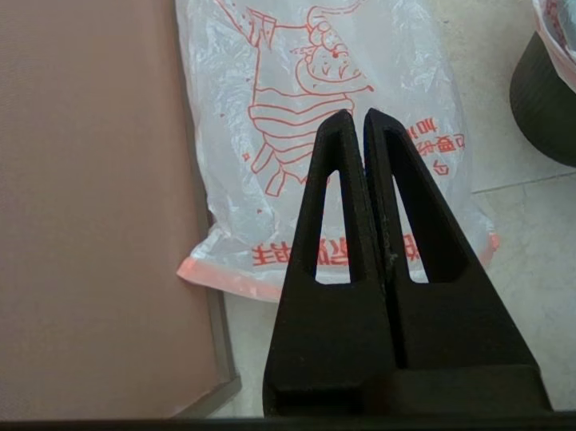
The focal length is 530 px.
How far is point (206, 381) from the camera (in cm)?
55.2
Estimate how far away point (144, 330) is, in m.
0.46
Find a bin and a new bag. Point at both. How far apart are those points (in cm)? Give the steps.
Bin: at (561, 120), depth: about 60.9 cm
New bag: at (313, 72), depth: about 66.6 cm
Gap across the image: about 29.4 cm
Depth gap = 66.6 - 60.9 = 5.7 cm
Straight-line distance = sqrt(gap across the image^2 + depth gap^2) = sqrt(29.4^2 + 5.7^2) = 29.9 cm
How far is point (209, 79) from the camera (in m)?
0.57
